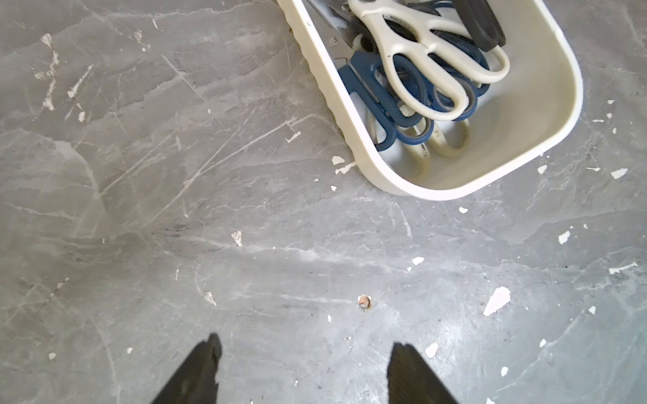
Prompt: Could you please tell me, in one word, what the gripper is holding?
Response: Nothing

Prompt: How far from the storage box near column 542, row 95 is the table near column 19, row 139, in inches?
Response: 14.9 inches

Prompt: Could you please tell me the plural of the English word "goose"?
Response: Geese

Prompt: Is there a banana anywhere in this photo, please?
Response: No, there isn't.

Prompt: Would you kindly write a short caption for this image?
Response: Scissors in a white bin on a grey surface

